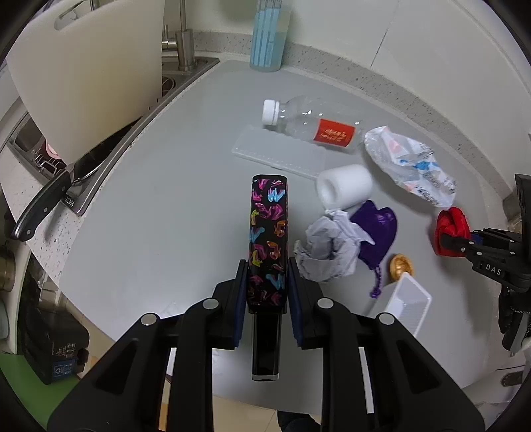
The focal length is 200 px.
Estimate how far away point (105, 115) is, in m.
0.20
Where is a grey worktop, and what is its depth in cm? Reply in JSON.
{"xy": [149, 216], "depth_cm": 18.7}
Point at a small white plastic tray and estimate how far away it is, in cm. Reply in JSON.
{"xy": [409, 302], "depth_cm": 16.8}
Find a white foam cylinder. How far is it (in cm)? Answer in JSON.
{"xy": [344, 186], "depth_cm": 18.1}
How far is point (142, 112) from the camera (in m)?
0.27
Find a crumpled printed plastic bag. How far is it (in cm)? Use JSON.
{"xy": [408, 163], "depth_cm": 19.8}
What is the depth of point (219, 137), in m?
0.24
